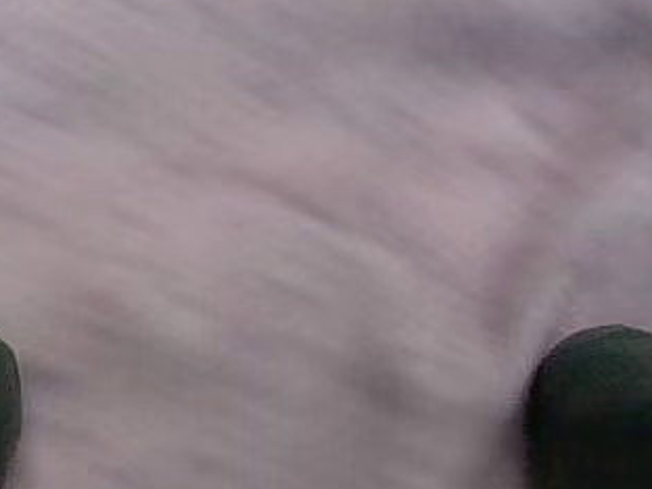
The surface at (521, 99) appears at a camera distance of 12.5 cm.
In this image, the depth of the surface at (322, 245) is roughly 10.7 cm.
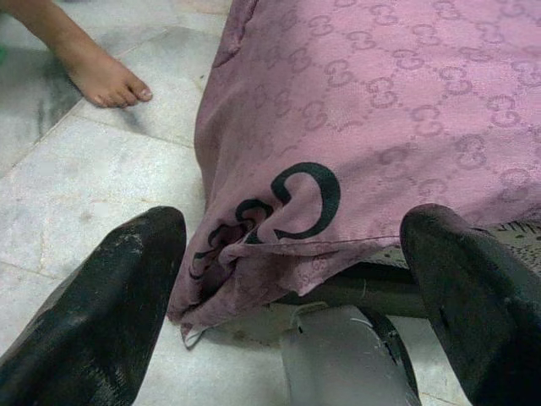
The surface at (40, 188) appears at a camera distance of 61.5 cm.
In this image, the depth of the surface at (478, 300) is roughly 6.4 cm.
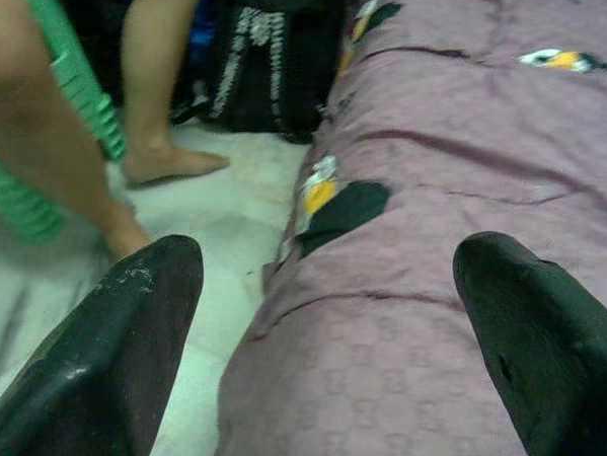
The surface at (342, 145) appears at a camera distance of 45.7 cm.
In this image, the depth of the surface at (431, 288) is roughly 27.8 cm.
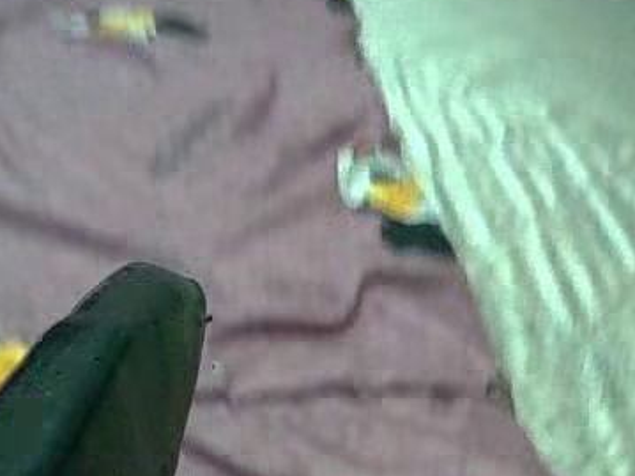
The surface at (499, 381) appears at a camera distance of 34.3 cm.
In this image, the depth of the surface at (315, 473) is roughly 26.2 cm.
